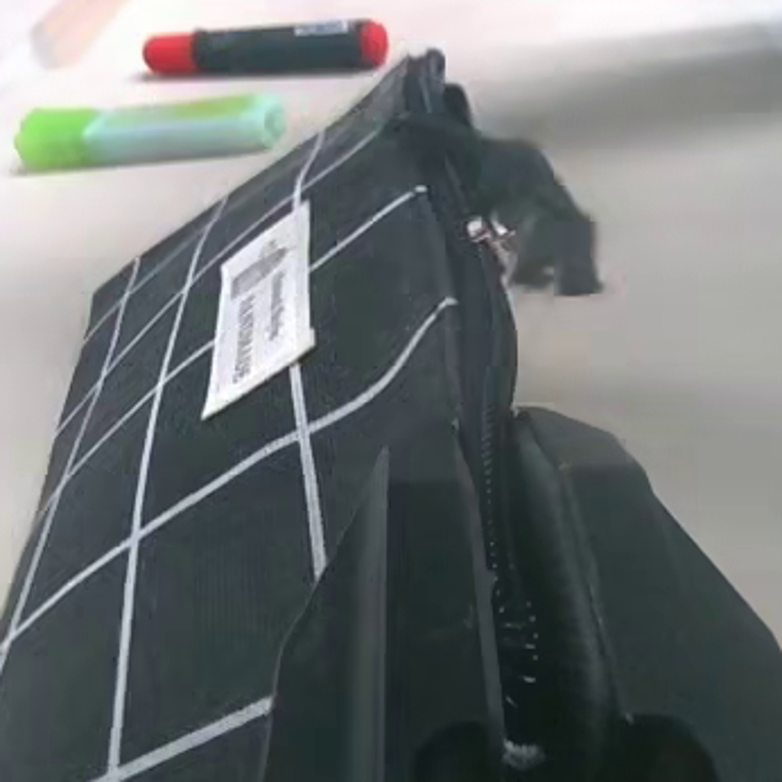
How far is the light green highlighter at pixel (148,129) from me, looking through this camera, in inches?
Roughly 15.2 inches.
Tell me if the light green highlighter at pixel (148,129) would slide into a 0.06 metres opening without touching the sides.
yes
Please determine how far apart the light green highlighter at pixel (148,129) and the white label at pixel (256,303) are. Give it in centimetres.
Close to 24.3 centimetres.
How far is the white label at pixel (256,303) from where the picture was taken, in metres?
Close to 0.181 metres.
